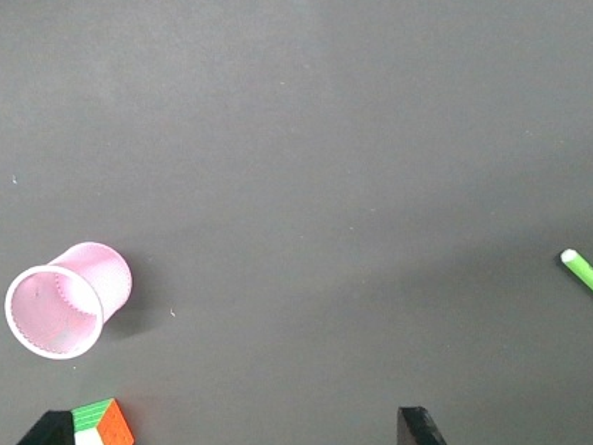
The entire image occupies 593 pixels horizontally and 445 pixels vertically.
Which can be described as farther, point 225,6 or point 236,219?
point 236,219

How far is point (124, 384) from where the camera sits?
59.7cm

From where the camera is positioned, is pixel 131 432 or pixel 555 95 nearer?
pixel 555 95

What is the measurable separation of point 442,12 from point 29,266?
0.481m

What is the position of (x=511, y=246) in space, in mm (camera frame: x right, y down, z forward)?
(211, 24, 551)

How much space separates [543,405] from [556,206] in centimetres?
21.5

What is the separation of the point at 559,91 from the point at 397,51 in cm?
15.3

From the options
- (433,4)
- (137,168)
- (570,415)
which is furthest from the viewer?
(570,415)

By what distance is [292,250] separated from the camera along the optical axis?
558 mm

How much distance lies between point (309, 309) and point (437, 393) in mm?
166

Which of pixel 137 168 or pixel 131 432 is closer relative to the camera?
pixel 137 168

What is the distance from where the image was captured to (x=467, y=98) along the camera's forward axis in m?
0.521

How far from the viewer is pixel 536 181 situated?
536mm

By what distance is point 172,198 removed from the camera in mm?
549

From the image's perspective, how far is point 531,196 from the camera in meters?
0.539

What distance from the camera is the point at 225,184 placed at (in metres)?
0.545

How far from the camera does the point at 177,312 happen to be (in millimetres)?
576

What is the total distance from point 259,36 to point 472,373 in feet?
1.323

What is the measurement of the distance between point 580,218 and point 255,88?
337mm

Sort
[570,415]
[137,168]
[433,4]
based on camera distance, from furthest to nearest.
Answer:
[570,415]
[137,168]
[433,4]

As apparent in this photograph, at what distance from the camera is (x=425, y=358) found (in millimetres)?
580

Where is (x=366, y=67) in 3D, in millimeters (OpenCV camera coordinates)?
(64, -143, 517)

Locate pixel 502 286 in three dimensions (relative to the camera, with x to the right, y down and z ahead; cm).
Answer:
(20.7, 6.5, 56.0)
